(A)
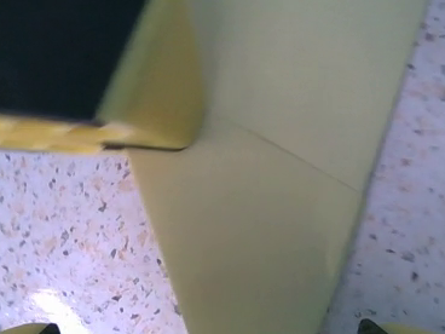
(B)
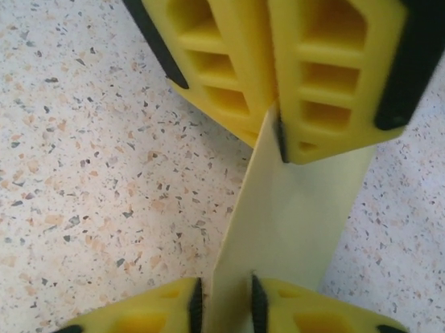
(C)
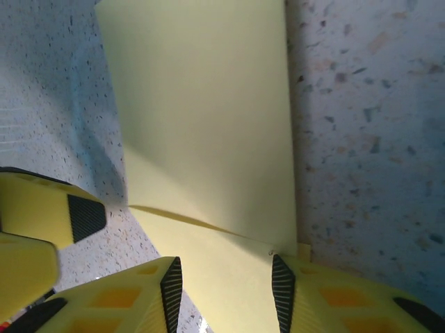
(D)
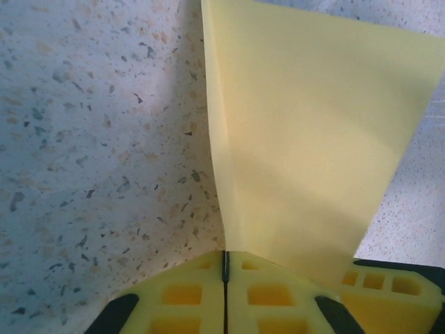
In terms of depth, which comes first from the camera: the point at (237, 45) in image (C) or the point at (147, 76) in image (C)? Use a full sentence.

Of the point at (237, 45) in image (C) and the point at (147, 76) in image (C), the shallower in depth is the point at (237, 45) in image (C).

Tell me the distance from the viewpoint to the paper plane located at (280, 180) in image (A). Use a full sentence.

The paper plane located at (280, 180) in image (A) sits 147 mm from the camera.

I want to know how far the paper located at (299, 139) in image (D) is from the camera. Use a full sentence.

The paper located at (299, 139) in image (D) appears at a camera distance of 126 mm.

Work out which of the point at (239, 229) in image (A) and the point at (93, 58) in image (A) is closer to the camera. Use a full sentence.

Comparing how far the point at (239, 229) in image (A) and the point at (93, 58) in image (A) are from the camera, the nearer is the point at (93, 58) in image (A).

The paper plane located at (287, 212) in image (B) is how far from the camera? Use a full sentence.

The camera is separated from the paper plane located at (287, 212) in image (B) by 114 mm.

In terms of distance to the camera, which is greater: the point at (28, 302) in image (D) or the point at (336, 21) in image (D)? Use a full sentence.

Of the point at (28, 302) in image (D) and the point at (336, 21) in image (D), the more remote from the camera is the point at (336, 21) in image (D).

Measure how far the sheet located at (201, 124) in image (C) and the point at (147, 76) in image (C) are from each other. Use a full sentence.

The direct distance between the sheet located at (201, 124) in image (C) and the point at (147, 76) in image (C) works out to 41 mm.

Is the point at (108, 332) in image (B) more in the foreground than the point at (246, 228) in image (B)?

yes

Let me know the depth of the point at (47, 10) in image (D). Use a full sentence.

From where the picture was taken, the point at (47, 10) in image (D) is about 68 mm away.

